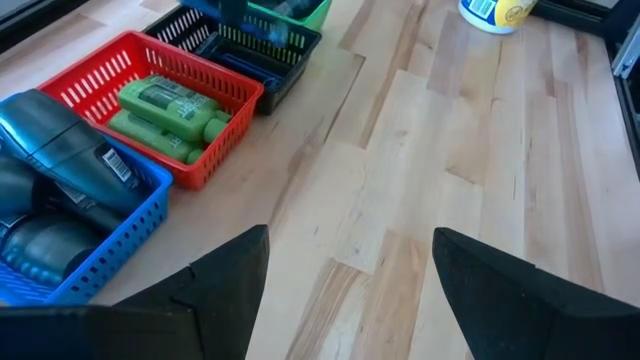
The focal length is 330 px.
[INFO] the red basket at <136, 56> left/right from fingers (meters; positive means right): -0.202
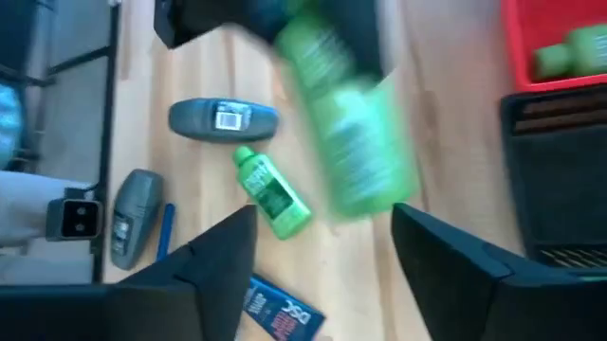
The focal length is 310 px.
[INFO] the black basket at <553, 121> left/right from fingers (meters; count right as positive): 0.169
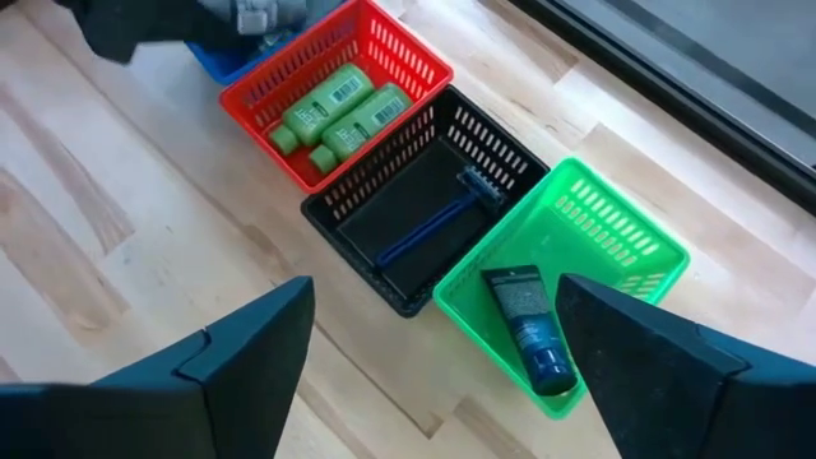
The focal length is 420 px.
[INFO] the black basket at <395, 190> left/right from fingers (meters; positive means right): -0.020
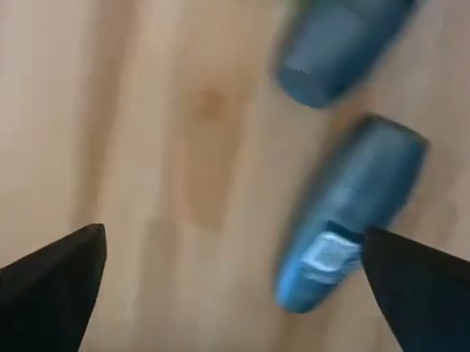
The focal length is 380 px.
[INFO] the grey mini bottle at <361, 6> left/right from fingers (meters; use signs: + is right): 0.062
